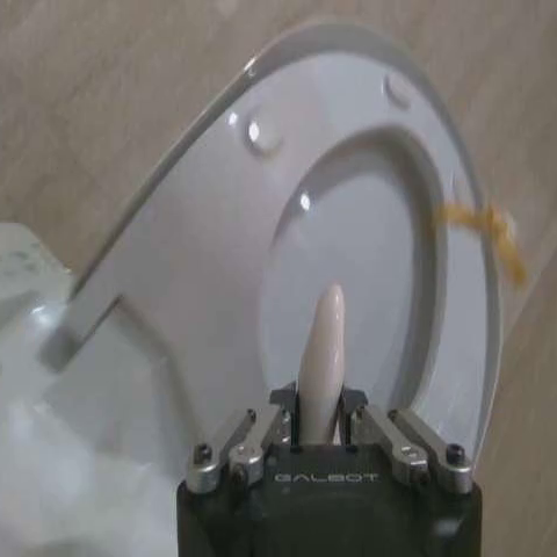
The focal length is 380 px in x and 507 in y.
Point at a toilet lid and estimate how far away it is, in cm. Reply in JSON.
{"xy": [225, 229], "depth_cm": 32.2}
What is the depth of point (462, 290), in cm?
45.5
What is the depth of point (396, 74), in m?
0.47
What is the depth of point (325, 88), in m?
0.41
